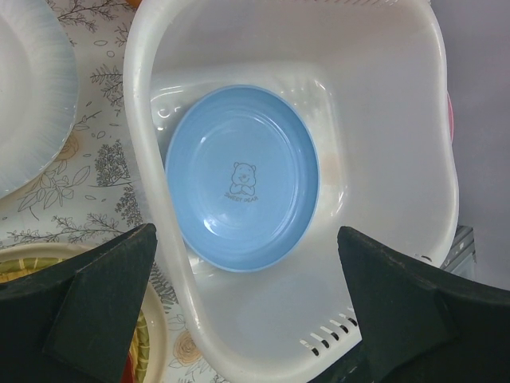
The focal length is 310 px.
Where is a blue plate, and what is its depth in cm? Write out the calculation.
Position in the image: (243, 167)
Edges: (221, 89), (267, 266)
Size in the image = √((267 - 221)² + (266 - 89)²) = 183 px
Actual size ≈ 20.0 cm
Depth = focal length · actual size / size in the image = 310 · 20.0 / 183 = 33.9 cm
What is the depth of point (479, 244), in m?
0.723
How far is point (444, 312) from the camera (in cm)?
6.9
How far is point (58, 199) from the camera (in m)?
0.261
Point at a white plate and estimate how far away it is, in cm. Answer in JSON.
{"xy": [37, 68], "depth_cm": 23.7}
